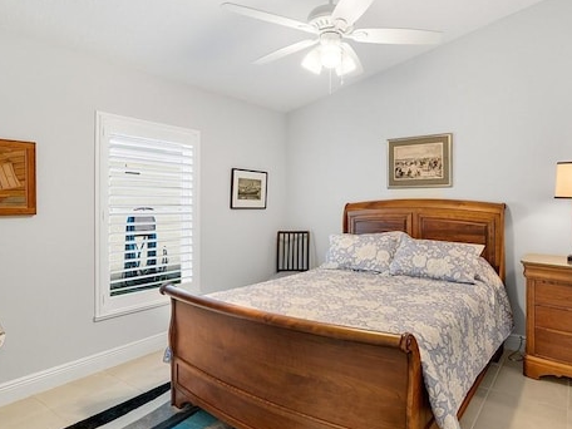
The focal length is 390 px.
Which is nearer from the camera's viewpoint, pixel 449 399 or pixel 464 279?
pixel 449 399

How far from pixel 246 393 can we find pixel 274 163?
10.3ft

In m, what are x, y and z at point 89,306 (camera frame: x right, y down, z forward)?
(-1.51, 0.72, 3.20)

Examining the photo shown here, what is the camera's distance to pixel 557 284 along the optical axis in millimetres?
2633

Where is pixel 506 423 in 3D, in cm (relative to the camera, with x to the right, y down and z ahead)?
(133, 126, 220)

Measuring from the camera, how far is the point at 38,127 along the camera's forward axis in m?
2.90

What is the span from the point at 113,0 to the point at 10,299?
2.06m

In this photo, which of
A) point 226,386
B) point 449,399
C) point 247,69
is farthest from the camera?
point 247,69

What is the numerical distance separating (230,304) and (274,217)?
272 centimetres

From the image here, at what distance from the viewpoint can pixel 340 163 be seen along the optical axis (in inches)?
176

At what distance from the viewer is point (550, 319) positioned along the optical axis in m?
2.68

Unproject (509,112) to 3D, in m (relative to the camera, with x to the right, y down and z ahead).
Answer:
(2.03, -0.92, 3.28)

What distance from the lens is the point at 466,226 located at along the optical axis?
136 inches

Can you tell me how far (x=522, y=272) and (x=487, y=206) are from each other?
66cm

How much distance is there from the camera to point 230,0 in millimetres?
2645

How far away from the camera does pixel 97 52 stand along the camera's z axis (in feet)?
10.2

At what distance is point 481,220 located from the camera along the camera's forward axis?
336cm

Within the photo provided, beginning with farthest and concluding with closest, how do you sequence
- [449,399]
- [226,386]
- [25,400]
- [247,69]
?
[247,69]
[25,400]
[226,386]
[449,399]

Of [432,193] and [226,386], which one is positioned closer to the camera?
[226,386]

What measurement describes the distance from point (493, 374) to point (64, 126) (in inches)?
147

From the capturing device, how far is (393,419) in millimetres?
1597

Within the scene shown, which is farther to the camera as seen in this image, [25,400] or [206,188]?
[206,188]

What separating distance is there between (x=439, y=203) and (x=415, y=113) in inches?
38.5
